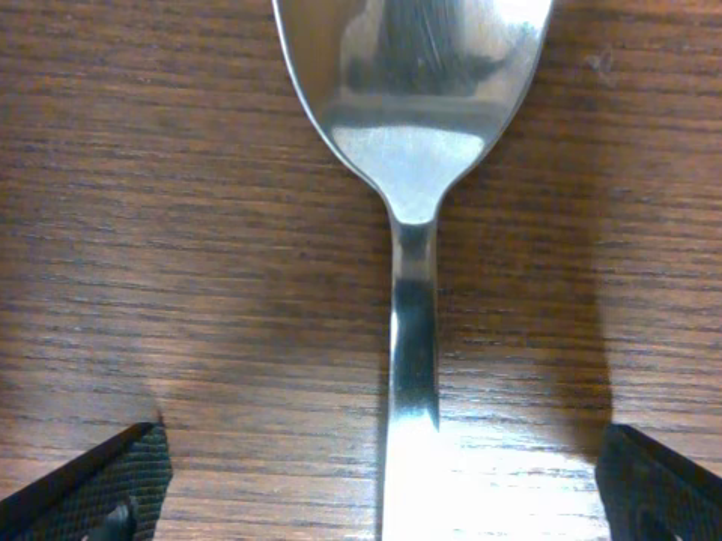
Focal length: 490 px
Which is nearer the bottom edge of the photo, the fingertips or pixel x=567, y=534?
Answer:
pixel x=567, y=534
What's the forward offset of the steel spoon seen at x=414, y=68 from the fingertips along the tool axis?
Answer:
1.1cm
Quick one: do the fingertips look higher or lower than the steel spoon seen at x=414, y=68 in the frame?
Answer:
lower
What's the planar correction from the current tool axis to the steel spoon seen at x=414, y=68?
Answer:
right by 0.6cm; up by 6.8cm
